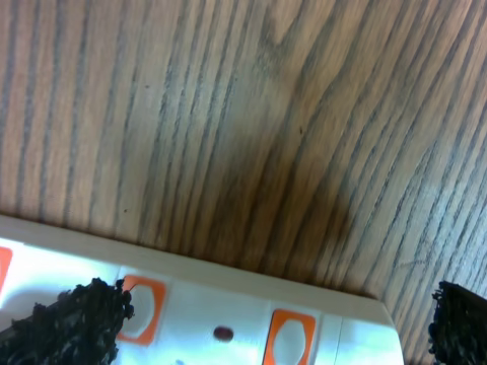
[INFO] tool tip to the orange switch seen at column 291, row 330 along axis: 1.1 centimetres
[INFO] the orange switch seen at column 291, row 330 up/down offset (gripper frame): down 2.4 centimetres
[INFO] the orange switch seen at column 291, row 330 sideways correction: right 0.4 centimetres
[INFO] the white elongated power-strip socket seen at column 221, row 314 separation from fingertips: 3.0 centimetres
